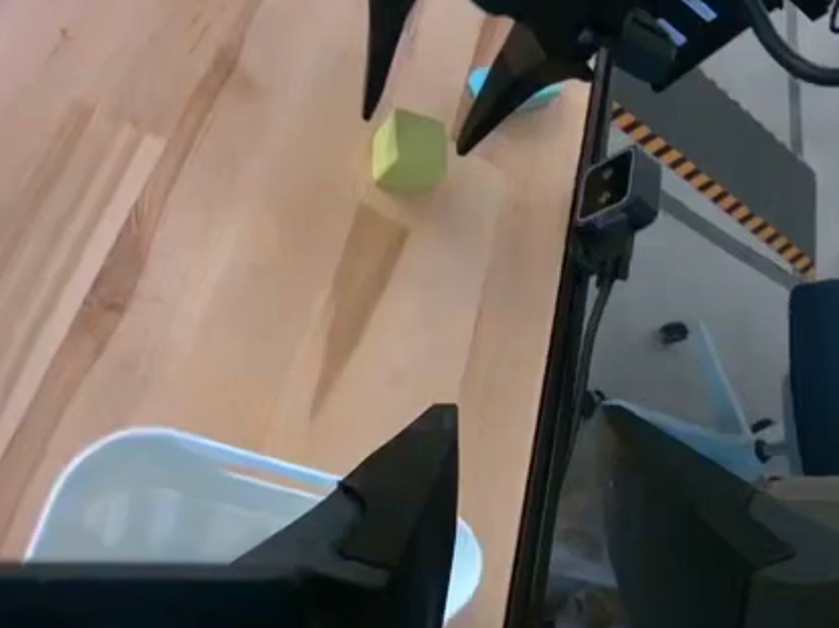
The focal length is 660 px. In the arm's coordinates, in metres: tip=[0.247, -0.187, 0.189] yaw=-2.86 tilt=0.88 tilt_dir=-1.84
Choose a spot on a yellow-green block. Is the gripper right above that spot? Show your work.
Yellow-green block: at (406, 138)
Where the gripper would land: (237, 520)
Error right in the image ≈ 0.053 m
Error up in the image ≈ 0.190 m
Image right, in the arm's axes = (cos(yaw), sin(yaw)) = (cos(-2.86), sin(-2.86)) = (-0.961, -0.278)
Image up, in the arm's axes = (-sin(yaw), cos(yaw)) = (0.278, -0.961)
Move = error right × image right + error up × image up = 0.053 × (-0.961, -0.278) + 0.190 × (0.278, -0.961) = (0.002, -0.197) m
Goal = tip + move = (0.247, -0.187) + (0.002, -0.197) = (0.249, -0.384) m
Distance to move = √(0.002² + (-0.197)²) = 0.197 m
Lined up (within 0.02 m)? 0.197 ≥ 0.02, so no
